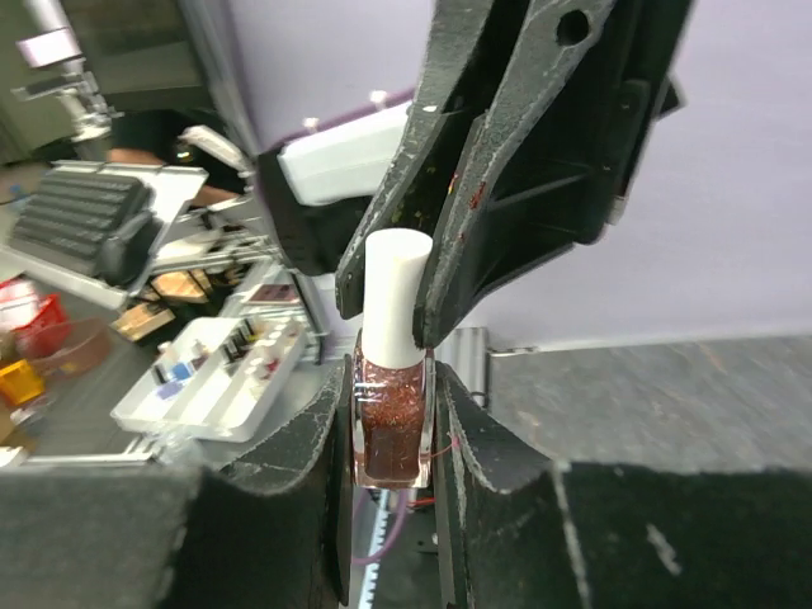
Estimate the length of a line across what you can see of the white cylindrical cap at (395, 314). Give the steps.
Real size ≈ 3.3 cm
Opposite edges: (393, 368), (399, 229)
Size in pixels = √((399 - 393)² + (368 - 229)²) = 139 px
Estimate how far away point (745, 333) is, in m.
0.745
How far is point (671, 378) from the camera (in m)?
0.704
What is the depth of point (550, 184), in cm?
14.5
